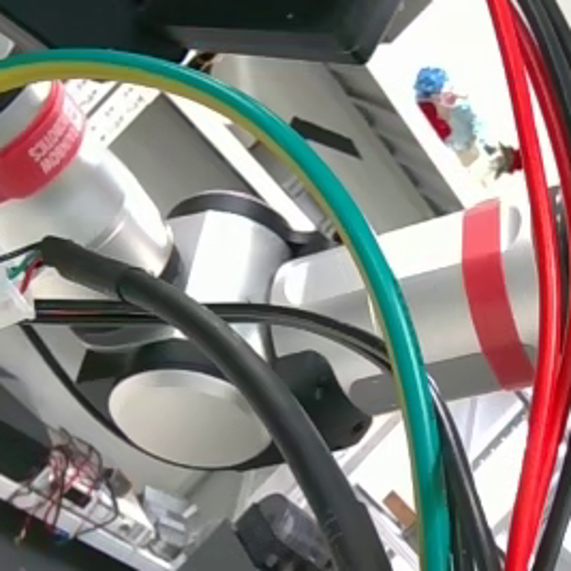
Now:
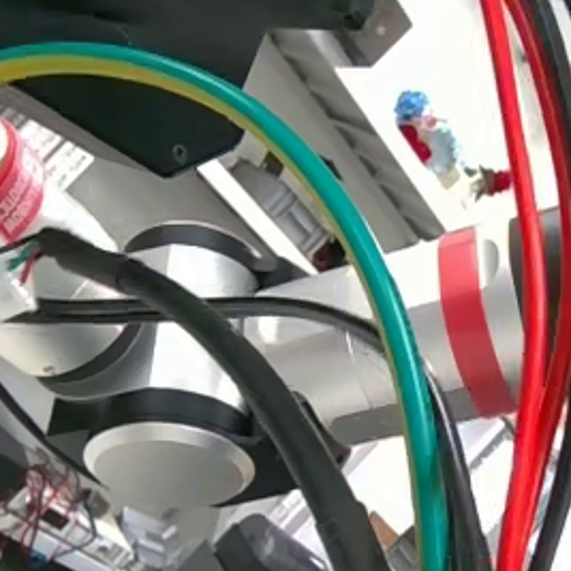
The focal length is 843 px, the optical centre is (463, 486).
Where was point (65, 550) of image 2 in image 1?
[87, 528]
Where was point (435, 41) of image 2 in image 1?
[455, 17]
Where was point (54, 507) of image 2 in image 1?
[77, 486]
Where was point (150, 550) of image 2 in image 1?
[171, 529]
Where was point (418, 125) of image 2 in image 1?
[437, 102]
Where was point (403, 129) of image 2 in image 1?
[422, 106]
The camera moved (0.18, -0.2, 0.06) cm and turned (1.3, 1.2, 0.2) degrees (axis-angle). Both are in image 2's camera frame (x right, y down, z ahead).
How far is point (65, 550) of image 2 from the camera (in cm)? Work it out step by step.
Match in image 1: (87, 528)
Lens distortion: small
With the camera's turn undone = (87, 528) rotated by (-1.3, -1.2, -0.2) degrees = (65, 549)
Shift in y = 549 - 550 = -1 px, too small to triangulate
Depth by eye: about 275.6 cm
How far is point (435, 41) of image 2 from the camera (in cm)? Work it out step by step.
Match in image 1: (455, 17)
Lens distortion: too large to triangulate
Depth by eye: about 298.4 cm
